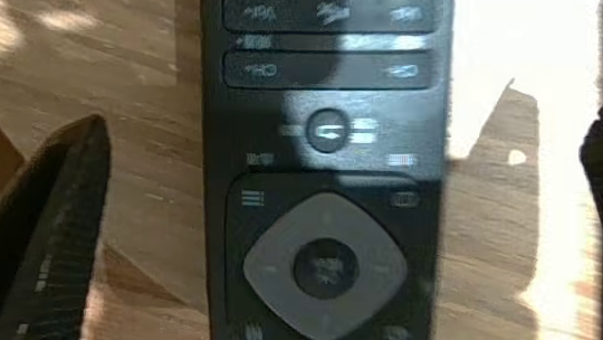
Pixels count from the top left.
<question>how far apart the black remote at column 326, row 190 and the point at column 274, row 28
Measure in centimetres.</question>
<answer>3 centimetres.</answer>
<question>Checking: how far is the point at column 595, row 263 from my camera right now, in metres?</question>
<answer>0.18 metres.</answer>
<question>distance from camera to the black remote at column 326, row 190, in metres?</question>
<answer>0.13 metres.</answer>
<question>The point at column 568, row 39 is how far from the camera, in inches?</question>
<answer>6 inches.</answer>
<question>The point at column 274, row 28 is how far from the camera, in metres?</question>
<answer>0.12 metres.</answer>
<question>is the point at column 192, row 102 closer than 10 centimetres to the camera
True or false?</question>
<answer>False.</answer>
